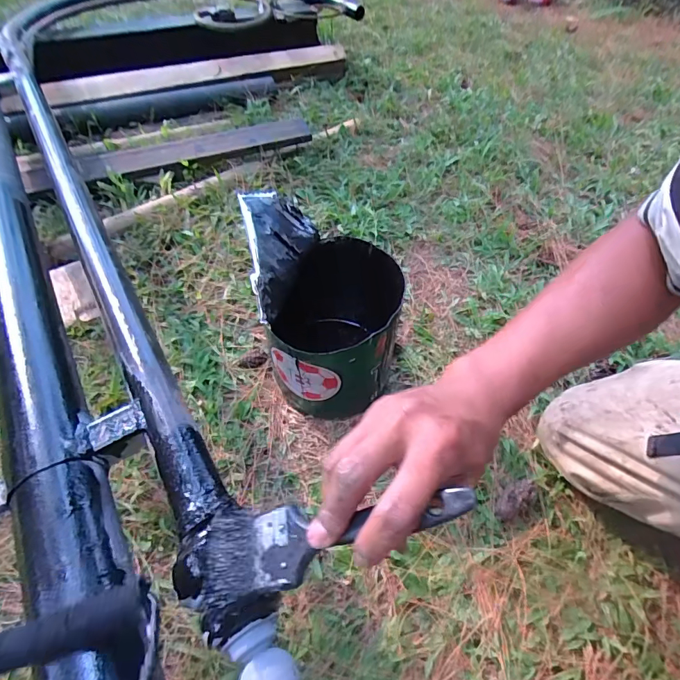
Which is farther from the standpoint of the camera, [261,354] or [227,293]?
[227,293]

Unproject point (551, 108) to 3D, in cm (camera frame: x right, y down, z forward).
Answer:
(68.2, -74.4, 137.9)

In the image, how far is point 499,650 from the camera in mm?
460

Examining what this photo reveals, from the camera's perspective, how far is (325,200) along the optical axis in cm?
101.4

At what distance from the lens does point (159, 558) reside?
0.528 m

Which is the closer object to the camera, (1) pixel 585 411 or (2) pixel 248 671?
(2) pixel 248 671

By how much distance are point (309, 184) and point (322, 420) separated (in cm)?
64.9

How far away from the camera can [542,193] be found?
1.103 m

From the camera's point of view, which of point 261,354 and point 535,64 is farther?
point 535,64

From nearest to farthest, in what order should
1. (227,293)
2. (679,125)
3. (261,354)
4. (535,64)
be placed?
(261,354) < (227,293) < (679,125) < (535,64)

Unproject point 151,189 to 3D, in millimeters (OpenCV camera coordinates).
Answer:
(-445, -355, 1014)

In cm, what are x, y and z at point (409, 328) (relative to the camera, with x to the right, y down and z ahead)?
(12.5, -2.0, 76.8)

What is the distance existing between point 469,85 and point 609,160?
59.8 cm

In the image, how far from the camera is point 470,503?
22.9 cm

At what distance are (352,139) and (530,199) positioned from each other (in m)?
0.520

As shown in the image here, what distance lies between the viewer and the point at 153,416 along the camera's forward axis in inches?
15.51

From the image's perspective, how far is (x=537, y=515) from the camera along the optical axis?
564 millimetres

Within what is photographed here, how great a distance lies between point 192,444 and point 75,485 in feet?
0.313

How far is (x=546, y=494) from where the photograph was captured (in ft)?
1.907

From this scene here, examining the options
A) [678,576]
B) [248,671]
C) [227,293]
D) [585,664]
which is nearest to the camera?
[248,671]

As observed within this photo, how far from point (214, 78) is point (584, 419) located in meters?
1.485

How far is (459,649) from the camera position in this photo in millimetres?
465

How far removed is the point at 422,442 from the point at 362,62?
5.795 feet
